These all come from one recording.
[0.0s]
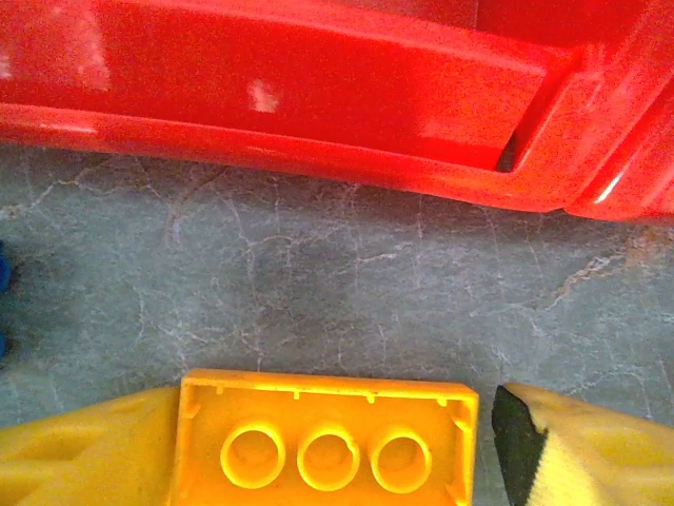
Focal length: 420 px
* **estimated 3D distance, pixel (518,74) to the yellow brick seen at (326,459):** 81 millimeters.
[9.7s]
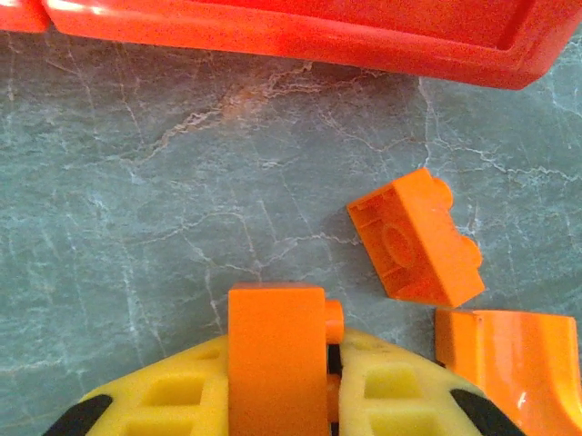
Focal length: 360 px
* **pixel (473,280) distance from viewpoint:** 81 millimeters.
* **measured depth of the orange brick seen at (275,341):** 69 millimeters.
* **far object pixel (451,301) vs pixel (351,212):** Pixel (351,212).
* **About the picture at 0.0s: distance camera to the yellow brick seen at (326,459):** 89 millimeters.
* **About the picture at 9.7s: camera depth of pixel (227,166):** 106 millimeters.
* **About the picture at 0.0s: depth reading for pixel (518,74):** 61 millimeters.
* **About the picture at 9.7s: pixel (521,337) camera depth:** 103 millimeters.
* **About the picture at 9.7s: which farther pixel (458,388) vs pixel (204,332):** Pixel (204,332).
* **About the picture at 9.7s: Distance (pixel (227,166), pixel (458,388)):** 79 millimeters.
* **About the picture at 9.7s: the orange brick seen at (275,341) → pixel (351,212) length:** 52 millimeters.
